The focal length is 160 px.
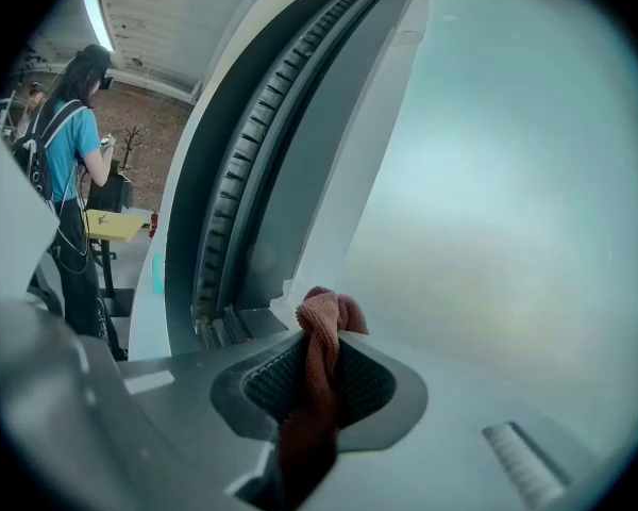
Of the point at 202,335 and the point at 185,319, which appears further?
the point at 185,319

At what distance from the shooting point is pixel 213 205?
0.331ft

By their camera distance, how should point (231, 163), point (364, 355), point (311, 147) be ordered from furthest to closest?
point (311, 147), point (231, 163), point (364, 355)

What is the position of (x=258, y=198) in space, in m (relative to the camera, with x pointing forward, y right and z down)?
(0.115, -0.046, -0.043)

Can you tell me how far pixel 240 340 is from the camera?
11.1 cm

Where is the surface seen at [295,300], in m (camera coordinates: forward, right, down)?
(0.159, -0.024, 0.046)

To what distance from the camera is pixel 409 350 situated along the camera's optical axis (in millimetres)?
88

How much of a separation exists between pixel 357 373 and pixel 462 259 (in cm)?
8.7

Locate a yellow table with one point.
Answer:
(117, 224)

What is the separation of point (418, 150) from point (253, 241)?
14.2 centimetres

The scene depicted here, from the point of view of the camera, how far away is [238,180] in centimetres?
10.3

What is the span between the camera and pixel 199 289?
4.64 inches

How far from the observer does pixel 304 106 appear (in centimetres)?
9.7

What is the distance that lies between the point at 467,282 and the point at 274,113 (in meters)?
0.170

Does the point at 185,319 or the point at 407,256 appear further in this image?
the point at 185,319

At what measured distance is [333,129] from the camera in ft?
0.396

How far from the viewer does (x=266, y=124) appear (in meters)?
0.095

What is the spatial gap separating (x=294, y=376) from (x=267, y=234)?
0.102 metres
